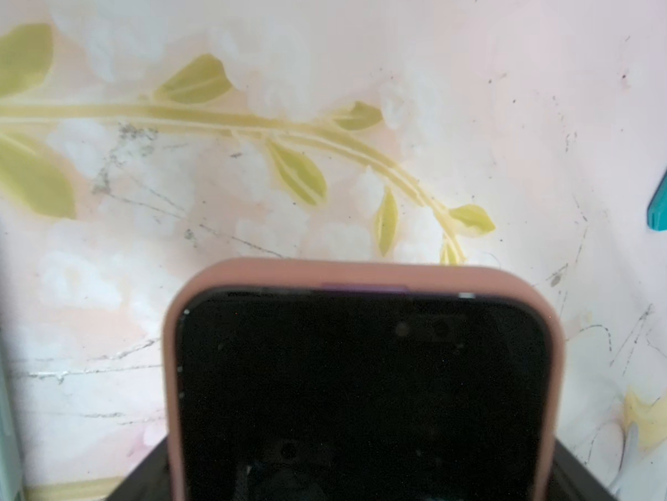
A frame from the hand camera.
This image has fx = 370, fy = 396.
Question: How much distance lies between point column 80, row 435 and point column 306, row 248, point to point in inches? Answer in a sentence.
Answer: I'd say 3.9 in.

Question: Is point column 518, row 59 at less than 3 in from the camera? Reply YES or NO.
Answer: NO

Question: I'd like the distance from the camera to point column 80, row 435. Use inches. Tell me briefly.
Answer: Looks like 5.5 in.

Question: Distance of point column 342, row 142 from camera < 10 in? Reply YES or NO.
Answer: YES

